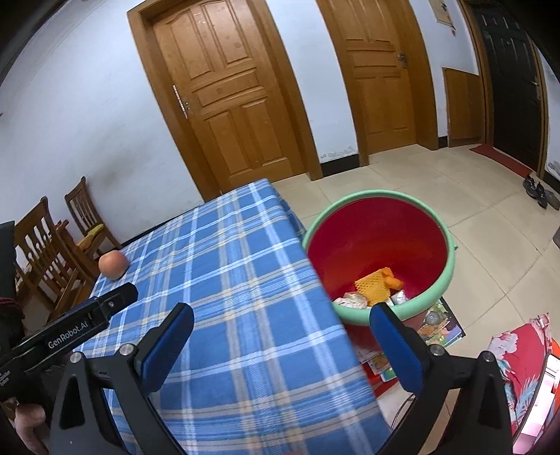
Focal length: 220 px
Looking through the camera, the spot at <235, 327> is about 228 millimeters away.
Relative to the camera, the spot at <102, 276> sits at a depth of 443 millimeters.
The spot at <123, 121> is farther from the camera than the spot at <215, 344> by 890 millimeters.
Of the spot at <246, 326> and the spot at <308, 219>, the one with the larger depth is the spot at <308, 219>.
Relative to the camera, the spot at <175, 101> sits at a depth of 1227 millimeters.
A string stretched from the spot at <235, 327> to the spot at <102, 276> would measure 494 millimeters.
The straight-line distance between the spot at <246, 326> and the spot at <308, 219> is 1144 millimeters.
